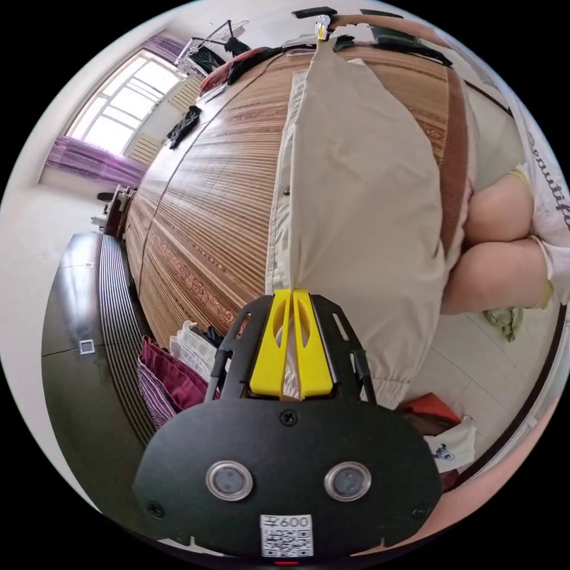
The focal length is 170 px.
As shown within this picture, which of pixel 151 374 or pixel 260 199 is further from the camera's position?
pixel 260 199

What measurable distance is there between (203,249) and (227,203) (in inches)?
7.61

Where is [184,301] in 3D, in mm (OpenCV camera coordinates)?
(-448, 43, 642)

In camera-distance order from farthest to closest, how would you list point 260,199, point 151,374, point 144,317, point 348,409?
point 144,317 → point 260,199 → point 151,374 → point 348,409

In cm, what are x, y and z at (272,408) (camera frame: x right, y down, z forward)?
(-0.6, 4.0, 5.0)

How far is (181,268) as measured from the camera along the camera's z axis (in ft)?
2.15

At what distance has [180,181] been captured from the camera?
2.506 feet

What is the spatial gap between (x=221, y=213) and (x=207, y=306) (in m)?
0.34

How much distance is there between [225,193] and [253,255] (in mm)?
317

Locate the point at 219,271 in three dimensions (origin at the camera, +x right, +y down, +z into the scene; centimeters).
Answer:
(-23.5, -6.9, 54.1)

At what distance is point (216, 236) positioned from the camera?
55.7 centimetres

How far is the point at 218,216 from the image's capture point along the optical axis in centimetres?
56.1

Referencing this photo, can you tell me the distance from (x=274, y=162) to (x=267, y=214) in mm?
206

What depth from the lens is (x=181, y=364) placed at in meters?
0.32

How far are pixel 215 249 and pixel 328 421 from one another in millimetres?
612

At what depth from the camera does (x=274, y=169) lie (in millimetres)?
465

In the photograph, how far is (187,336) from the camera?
0.38 m

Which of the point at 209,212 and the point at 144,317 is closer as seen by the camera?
the point at 209,212

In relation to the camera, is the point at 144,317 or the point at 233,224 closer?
the point at 233,224

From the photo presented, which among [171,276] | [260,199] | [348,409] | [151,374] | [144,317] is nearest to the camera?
[348,409]

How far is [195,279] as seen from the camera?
1.984 ft

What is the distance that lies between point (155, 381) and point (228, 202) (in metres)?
0.60

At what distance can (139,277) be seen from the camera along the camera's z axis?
1008 mm
